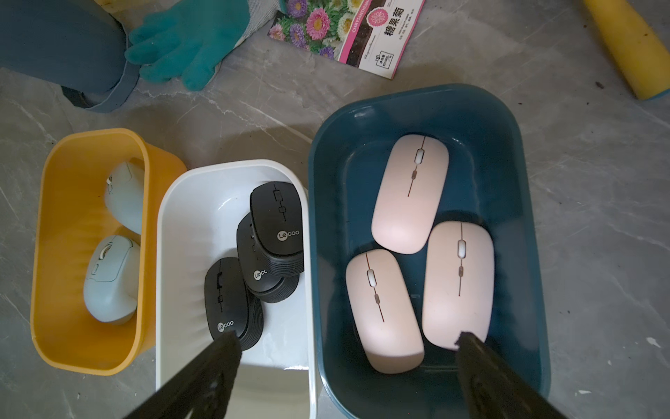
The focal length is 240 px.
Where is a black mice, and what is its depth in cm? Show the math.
Pixel: (233, 307)
Edge pixels: (205, 308), (259, 300)
Size in the image = sqrt((259 - 205)^2 + (308 - 300)^2) = 55 px
True size ≈ 6.0 cm
Depth = focal length * true size / size in the image = 240 * 6.0 / 55 = 26.2 cm
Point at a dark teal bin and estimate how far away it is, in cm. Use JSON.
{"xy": [457, 114], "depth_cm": 20.6}
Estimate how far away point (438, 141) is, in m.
0.23
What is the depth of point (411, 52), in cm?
26.1
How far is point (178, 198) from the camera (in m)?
0.25
